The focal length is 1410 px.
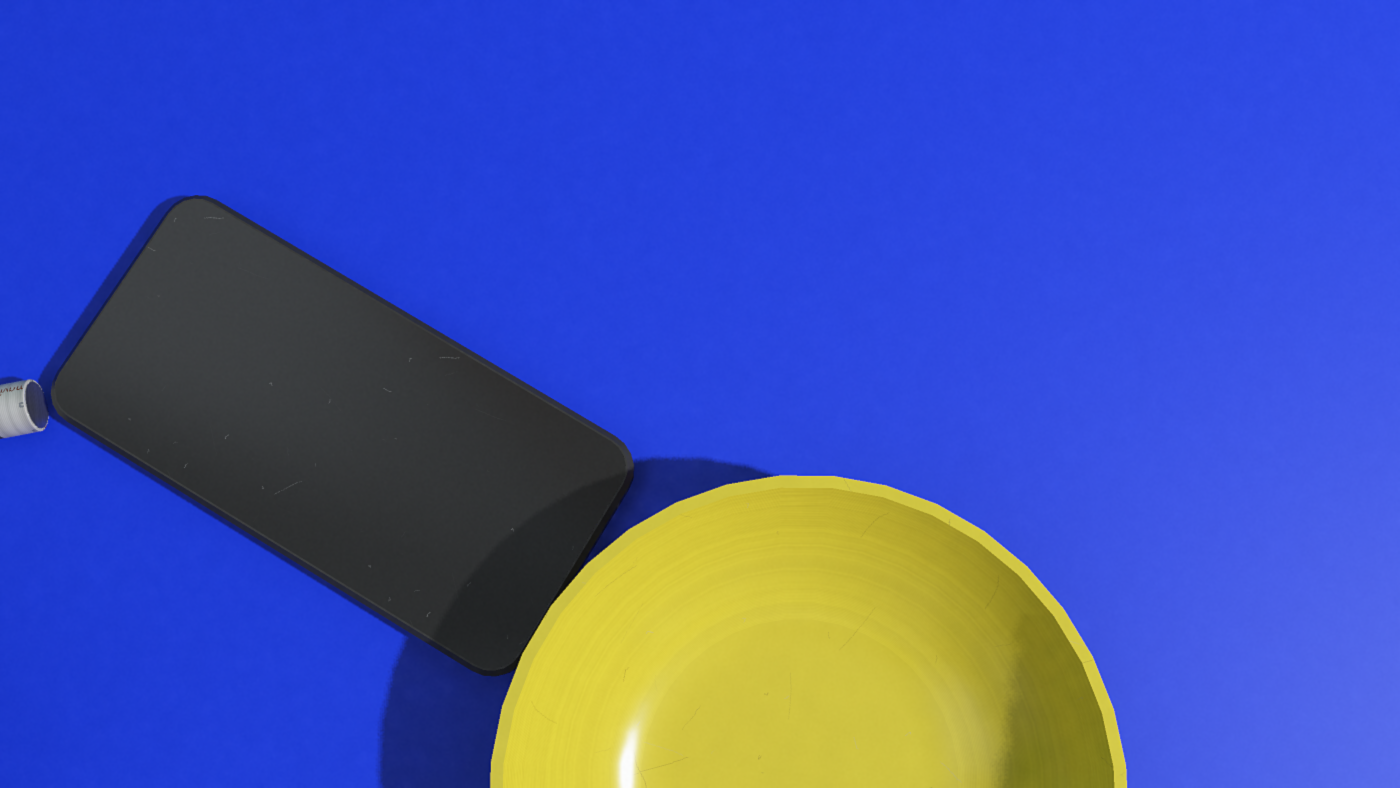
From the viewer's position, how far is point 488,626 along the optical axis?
36.8 cm

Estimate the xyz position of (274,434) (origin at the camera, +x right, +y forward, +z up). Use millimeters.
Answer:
(-114, 377, -11)

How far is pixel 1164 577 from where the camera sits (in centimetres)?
37.9

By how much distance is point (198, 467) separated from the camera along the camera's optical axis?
0.376 meters

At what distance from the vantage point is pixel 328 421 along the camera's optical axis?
0.378 meters

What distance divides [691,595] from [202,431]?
0.138m

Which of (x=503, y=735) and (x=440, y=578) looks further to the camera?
(x=440, y=578)

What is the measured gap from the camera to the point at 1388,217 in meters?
0.396

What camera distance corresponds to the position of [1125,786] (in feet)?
1.101

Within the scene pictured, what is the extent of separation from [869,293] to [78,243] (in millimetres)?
221

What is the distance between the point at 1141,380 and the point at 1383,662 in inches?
3.82

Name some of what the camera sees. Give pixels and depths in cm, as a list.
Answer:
- phone (344, 433): 37.7 cm

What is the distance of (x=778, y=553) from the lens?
1.196ft

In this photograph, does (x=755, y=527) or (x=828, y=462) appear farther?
(x=828, y=462)

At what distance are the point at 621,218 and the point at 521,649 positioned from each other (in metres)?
0.122

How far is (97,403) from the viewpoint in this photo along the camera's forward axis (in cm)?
37.9

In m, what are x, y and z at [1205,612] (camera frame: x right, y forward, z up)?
(0.135, 0.377, -0.058)
